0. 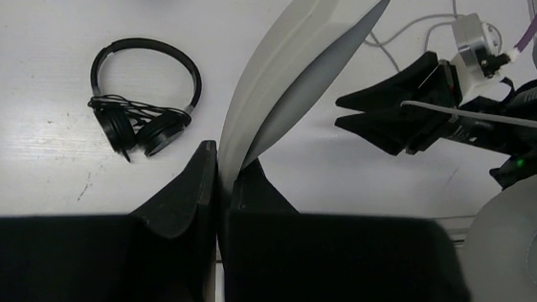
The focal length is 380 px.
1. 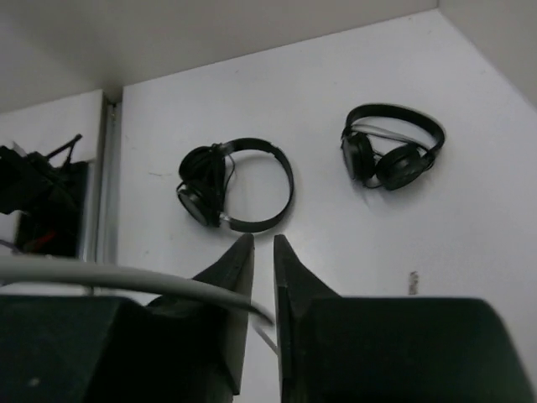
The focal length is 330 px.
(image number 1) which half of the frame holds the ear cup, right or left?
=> right
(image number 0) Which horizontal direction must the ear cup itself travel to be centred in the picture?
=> right
